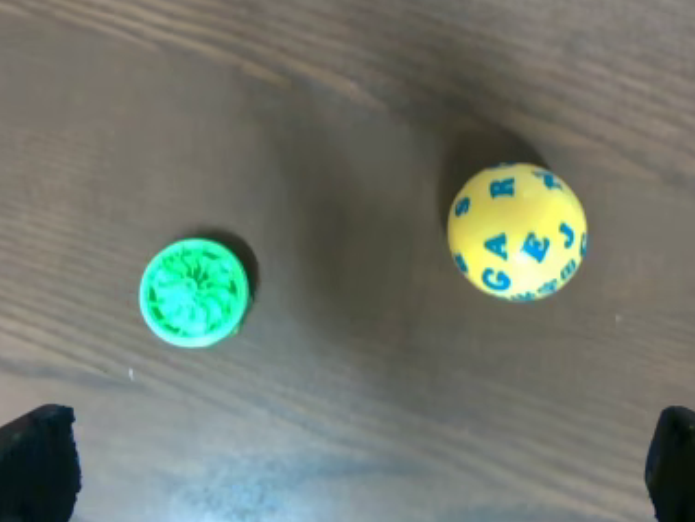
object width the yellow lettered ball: 0.062 m
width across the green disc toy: 0.052 m
